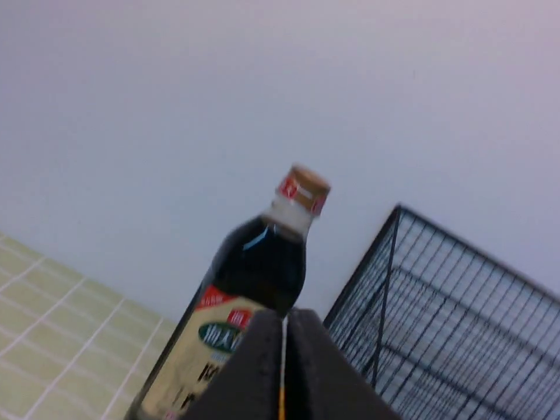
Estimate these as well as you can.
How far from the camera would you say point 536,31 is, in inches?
20.9 in.
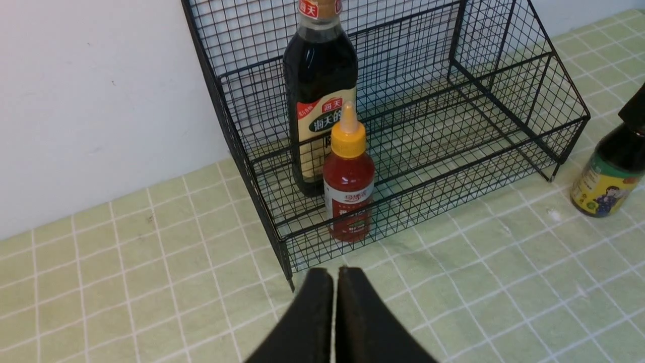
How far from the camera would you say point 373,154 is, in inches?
25.3 in.
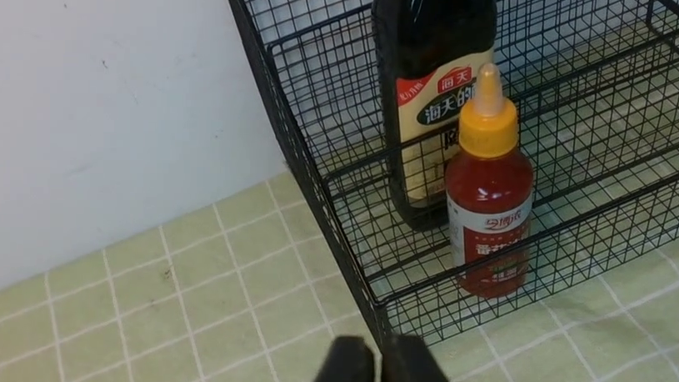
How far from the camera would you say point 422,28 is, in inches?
15.8 in.
